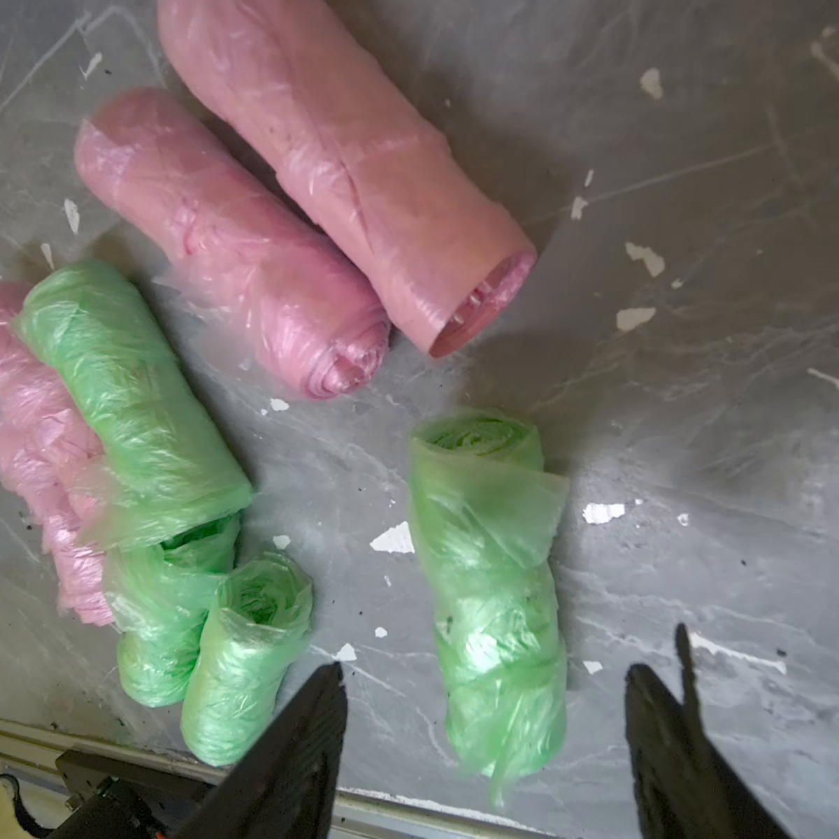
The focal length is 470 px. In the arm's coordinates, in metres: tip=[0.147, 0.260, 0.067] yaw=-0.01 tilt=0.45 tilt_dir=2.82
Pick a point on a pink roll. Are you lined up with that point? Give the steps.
Pink roll: pixel (270, 59)
Where the gripper would land: (528, 590)
Error right in the picture ≈ -0.067 m
Error up in the picture ≈ 0.117 m
Picture right, in the arm's axes = (cos(yaw), sin(yaw)) = (cos(-0.01), sin(-0.01)) = (1.000, -0.010)
Picture up, in the arm's axes = (-sin(yaw), cos(yaw)) = (0.010, 1.000)
Move = error right × picture right + error up × picture up = -0.067 × (1.000, -0.010) + 0.117 × (0.010, 1.000) = (-0.066, 0.118) m
Goal = tip + move = (0.147, 0.260) + (-0.066, 0.118) = (0.081, 0.378) m
Distance to move = √((-0.066)² + 0.118²) = 0.135 m
Lined up (within 0.02 m)? 0.135 ≥ 0.02, so no
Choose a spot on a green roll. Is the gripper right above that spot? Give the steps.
Green roll: pixel (489, 502)
Where the gripper would land: (528, 590)
Error right in the picture ≈ -0.009 m
Error up in the picture ≈ 0.025 m
Picture right, in the arm's axes = (cos(yaw), sin(yaw)) = (cos(-0.01), sin(-0.01)) = (1.000, -0.010)
Picture up, in the arm's axes = (-sin(yaw), cos(yaw)) = (0.010, 1.000)
Move = error right × picture right + error up × picture up = -0.009 × (1.000, -0.010) + 0.025 × (0.010, 1.000) = (-0.009, 0.025) m
Goal = tip + move = (0.147, 0.260) + (-0.009, 0.025) = (0.138, 0.285) m
Distance to move = √((-0.009)² + 0.025²) = 0.027 m
Lined up (within 0.02 m)? 0.027 ≥ 0.02, so no
